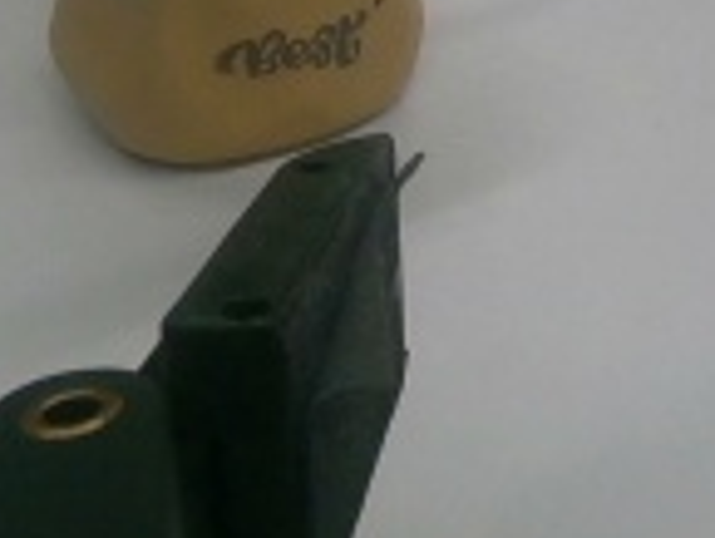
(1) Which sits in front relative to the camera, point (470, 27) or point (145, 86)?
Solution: Comparing point (470, 27) with point (145, 86), the nearer to the camera is point (145, 86).
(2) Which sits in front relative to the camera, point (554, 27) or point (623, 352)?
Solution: Comparing point (554, 27) with point (623, 352), the nearer to the camera is point (623, 352).
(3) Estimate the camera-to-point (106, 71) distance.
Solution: Point (106, 71) has a depth from the camera of 24.2 cm.
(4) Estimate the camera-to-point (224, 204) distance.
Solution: Measured from the camera, point (224, 204) is 24.8 cm away.
